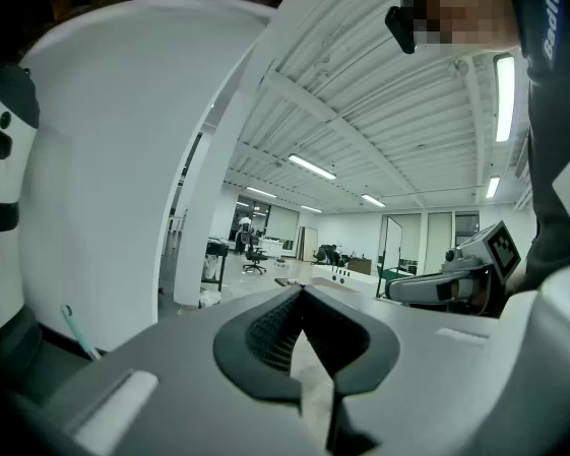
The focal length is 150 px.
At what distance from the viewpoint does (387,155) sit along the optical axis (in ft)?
7.393

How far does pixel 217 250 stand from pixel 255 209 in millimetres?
3823

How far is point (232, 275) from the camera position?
3.416 metres

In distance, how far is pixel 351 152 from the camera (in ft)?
8.334

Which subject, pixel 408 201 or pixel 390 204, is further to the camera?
pixel 390 204

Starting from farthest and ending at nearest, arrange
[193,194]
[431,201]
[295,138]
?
[431,201] > [295,138] > [193,194]

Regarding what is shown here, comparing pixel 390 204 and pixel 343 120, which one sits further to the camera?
pixel 390 204

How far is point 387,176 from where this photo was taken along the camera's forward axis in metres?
2.954

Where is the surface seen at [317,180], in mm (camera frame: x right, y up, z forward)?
(885, 1310, 3975)

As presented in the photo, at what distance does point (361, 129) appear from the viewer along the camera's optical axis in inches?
73.20

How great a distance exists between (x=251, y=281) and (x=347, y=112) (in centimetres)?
350.4

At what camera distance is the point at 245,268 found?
423.9 cm

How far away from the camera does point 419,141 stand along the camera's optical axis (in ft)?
5.326

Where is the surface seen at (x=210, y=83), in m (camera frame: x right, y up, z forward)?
(-0.392, 0.704, 0.534)

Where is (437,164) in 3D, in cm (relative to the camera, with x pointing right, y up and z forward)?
(284.6, 114.6, 190.4)

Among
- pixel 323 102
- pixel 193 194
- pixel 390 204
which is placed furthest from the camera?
pixel 390 204

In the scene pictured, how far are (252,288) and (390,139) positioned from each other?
3.597 meters

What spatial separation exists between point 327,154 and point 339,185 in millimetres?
1612

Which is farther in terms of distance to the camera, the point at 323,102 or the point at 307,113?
the point at 307,113

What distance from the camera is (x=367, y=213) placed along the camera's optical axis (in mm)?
5383

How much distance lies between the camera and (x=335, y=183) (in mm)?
4150

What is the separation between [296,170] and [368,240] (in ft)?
12.612

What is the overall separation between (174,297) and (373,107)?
120.20 inches
